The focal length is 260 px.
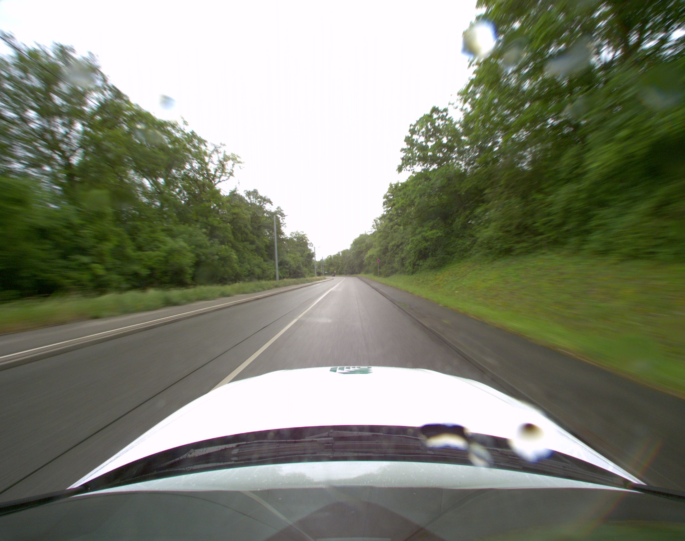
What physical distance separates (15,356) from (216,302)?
9066mm

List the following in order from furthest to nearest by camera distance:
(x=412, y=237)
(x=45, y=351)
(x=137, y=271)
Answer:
(x=412, y=237), (x=137, y=271), (x=45, y=351)

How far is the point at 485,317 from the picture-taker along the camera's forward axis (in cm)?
666

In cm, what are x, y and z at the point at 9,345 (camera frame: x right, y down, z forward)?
(-714, 159, 542)

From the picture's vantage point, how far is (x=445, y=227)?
2533 centimetres

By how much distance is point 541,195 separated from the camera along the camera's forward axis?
1206 cm

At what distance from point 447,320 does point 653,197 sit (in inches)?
266

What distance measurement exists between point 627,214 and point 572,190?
110 inches

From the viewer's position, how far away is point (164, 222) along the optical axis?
2034 cm

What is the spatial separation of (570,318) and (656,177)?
22.9 feet

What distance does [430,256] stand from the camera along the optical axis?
2589 centimetres

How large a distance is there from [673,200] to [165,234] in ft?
82.0

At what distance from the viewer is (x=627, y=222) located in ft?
24.5

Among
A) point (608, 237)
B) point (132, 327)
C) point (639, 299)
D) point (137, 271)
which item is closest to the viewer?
point (639, 299)

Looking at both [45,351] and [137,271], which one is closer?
[45,351]

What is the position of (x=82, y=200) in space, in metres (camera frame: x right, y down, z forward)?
(-14.23, -3.62, 13.77)

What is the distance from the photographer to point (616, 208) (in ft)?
28.4

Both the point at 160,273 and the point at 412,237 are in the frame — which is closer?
the point at 160,273

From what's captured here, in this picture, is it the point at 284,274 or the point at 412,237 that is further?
the point at 284,274

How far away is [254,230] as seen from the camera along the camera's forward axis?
145 feet

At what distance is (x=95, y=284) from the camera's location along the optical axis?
12.7 metres

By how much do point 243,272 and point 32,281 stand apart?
761 inches

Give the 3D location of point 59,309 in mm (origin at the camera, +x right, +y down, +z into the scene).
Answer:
(-8816, 1240, 7845)
